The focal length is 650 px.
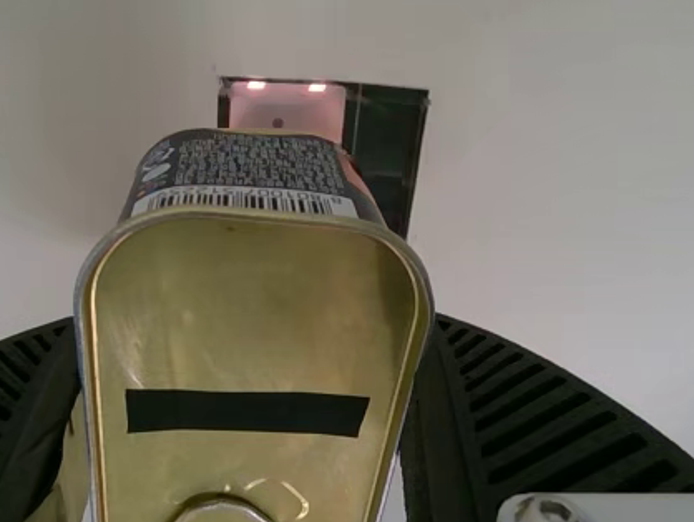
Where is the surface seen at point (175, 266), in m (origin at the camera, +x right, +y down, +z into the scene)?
(-0.026, 0.001, 0.098)

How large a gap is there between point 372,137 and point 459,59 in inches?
1.48

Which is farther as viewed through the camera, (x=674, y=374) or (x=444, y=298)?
(x=674, y=374)

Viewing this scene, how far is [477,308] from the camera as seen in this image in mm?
260

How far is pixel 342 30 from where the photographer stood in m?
0.204

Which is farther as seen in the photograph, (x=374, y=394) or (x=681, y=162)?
(x=681, y=162)

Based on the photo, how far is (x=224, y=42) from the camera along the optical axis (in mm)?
195

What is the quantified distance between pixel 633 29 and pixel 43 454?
22.7 cm

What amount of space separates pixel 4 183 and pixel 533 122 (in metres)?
0.178

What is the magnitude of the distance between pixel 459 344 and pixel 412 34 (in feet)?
0.424

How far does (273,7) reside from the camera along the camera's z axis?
7.69 inches

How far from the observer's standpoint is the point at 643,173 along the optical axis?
25.5 centimetres

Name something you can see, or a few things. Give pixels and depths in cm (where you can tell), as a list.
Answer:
- scanner window (382, 138)
- gold tin (256, 321): 10.4 cm

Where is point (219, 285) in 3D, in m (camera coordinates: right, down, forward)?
(-0.020, 0.004, 0.100)

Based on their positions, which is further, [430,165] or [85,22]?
[430,165]

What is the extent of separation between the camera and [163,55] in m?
0.192

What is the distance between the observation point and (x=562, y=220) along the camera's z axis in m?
0.254

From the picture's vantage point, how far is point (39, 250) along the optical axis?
0.205 metres
